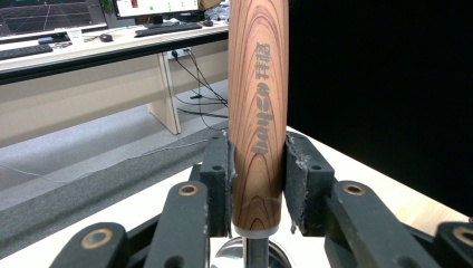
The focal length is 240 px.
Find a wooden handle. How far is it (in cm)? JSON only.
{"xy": [258, 35], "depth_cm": 8.9}
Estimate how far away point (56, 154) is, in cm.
161.1
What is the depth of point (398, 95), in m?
0.979
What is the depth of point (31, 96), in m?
1.167
